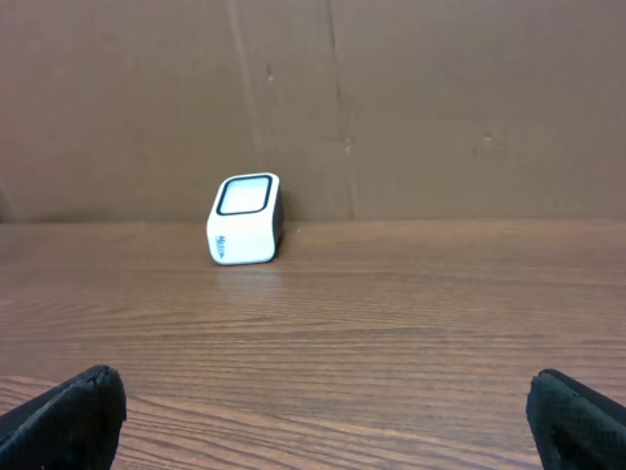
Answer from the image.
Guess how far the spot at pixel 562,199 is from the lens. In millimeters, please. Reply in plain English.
I'd say 555 mm.
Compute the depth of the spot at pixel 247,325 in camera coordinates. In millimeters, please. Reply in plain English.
Depth: 448 mm.
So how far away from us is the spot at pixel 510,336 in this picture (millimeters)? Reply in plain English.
Roughly 372 mm.
